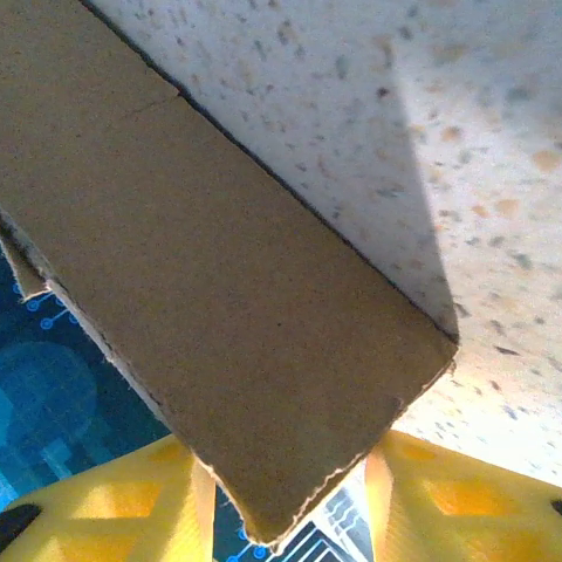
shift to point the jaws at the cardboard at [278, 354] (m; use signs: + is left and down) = [+0.003, -0.024]
